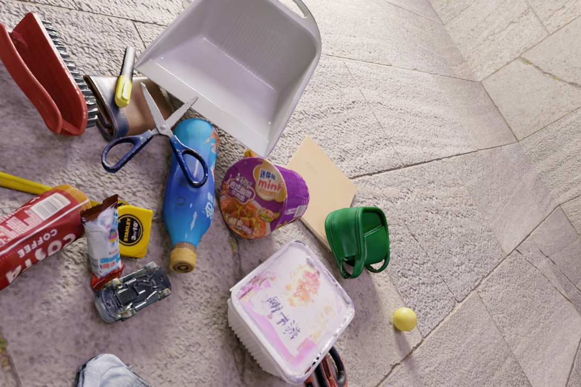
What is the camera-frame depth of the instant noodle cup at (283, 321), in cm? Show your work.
Edges: (253, 269), (325, 357)
True span across the line of sight ~ 14.6 cm
Apparent span = sqrt((325 - 253)**2 + (357 - 269)**2) = 114 px
Focal length ~ 490 px
Depth = focal length * true span / apparent span = 490 * 14.6 / 114 = 62.8 cm
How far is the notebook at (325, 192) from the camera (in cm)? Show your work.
Edges: (307, 135), (329, 250)
True span across the line of sight ~ 21.2 cm
Apparent span = sqrt((329 - 307)**2 + (250 - 135)**2) = 117 px
Depth = focal length * true span / apparent span = 490 * 21.2 / 117 = 88.8 cm
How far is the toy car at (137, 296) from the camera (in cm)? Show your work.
Edges: (97, 312), (166, 273)
True span across the line of sight ~ 8.4 cm
Apparent span = sqrt((166 - 97)**2 + (312 - 273)**2) = 79 px
Depth = focal length * true span / apparent span = 490 * 8.4 / 79 = 52.1 cm
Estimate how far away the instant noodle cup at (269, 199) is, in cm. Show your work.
Edges: (219, 194), (309, 194)
True span across the line of sight ~ 13.0 cm
Apparent span = 309 - 219 = 90 px
Depth = focal length * true span / apparent span = 490 * 13.0 / 90 = 70.8 cm
